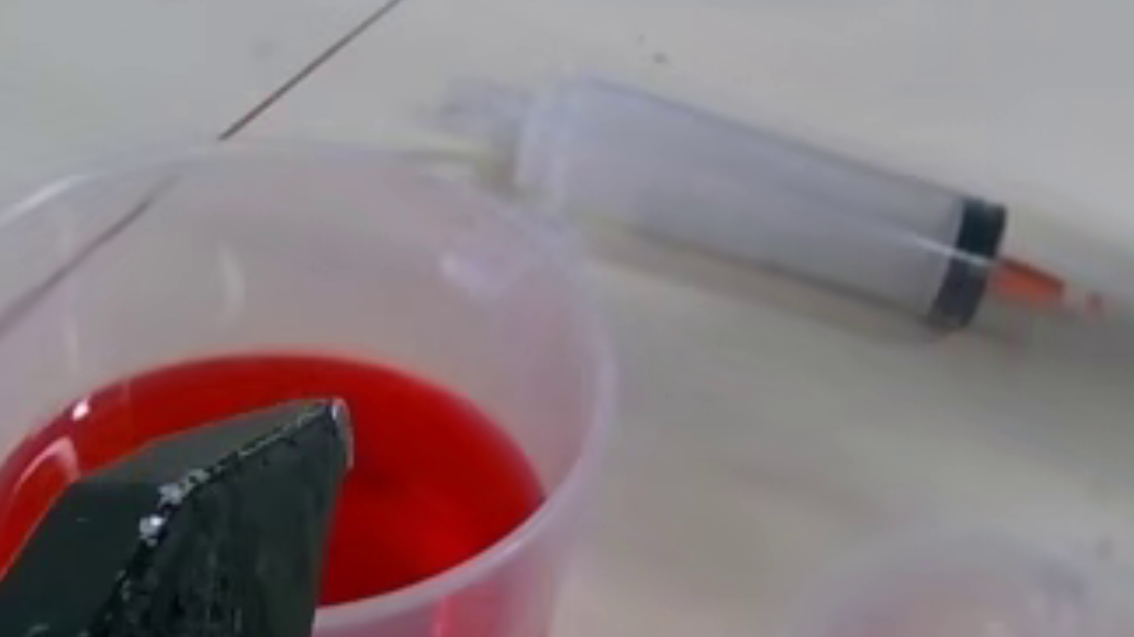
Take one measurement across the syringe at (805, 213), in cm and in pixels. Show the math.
True size ≈ 19.4 cm
Opposite edges: (445, 105), (1092, 300)
Apparent size = sqrt((1092 - 445)^2 + (300 - 105)^2) = 676 px
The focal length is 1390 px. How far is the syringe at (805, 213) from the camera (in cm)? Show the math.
Distance from the camera = focal length * true size / apparent size = 1390 * 19.4 / 676 = 39.9 cm
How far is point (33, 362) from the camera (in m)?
0.197
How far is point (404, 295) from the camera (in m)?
0.220
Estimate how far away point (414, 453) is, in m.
0.222
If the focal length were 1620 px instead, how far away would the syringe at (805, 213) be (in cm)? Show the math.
Distance from the camera = focal length * true size / apparent size = 1620 * 19.4 / 676 = 46.5 cm
